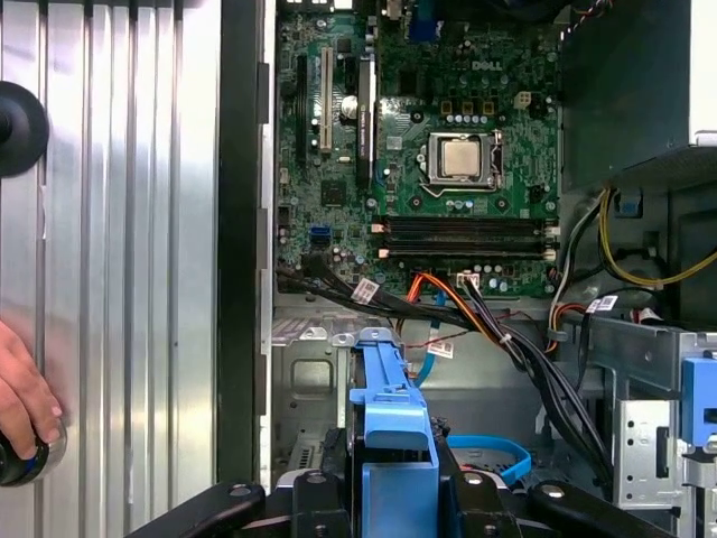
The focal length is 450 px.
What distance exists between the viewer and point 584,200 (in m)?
0.398

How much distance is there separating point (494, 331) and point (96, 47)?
42.0cm

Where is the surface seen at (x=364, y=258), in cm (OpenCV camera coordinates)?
(0.7, -1.4, 38.1)

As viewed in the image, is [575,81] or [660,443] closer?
[660,443]

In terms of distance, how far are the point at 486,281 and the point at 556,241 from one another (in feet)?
0.216

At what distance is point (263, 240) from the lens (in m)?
0.229

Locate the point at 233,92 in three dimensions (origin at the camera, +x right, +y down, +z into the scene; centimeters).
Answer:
(-6.2, -9.3, 22.4)

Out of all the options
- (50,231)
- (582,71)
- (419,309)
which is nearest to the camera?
(419,309)

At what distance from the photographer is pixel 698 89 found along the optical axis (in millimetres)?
246

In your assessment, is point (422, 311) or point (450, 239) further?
point (450, 239)

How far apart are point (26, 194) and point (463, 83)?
398mm

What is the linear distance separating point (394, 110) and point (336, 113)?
51 mm

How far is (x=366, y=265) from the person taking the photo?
0.382 metres

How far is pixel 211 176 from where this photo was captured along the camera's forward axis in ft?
1.307

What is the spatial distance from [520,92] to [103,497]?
512mm

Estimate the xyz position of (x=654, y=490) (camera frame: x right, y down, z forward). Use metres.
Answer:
(0.165, 0.119, 0.243)

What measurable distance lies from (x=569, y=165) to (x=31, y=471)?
52.9cm

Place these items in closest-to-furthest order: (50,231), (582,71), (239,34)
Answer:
(239,34)
(582,71)
(50,231)

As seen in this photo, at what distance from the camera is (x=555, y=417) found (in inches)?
11.25

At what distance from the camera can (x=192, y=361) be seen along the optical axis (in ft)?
1.304

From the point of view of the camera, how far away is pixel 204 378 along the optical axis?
1.306ft

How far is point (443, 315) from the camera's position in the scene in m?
0.330
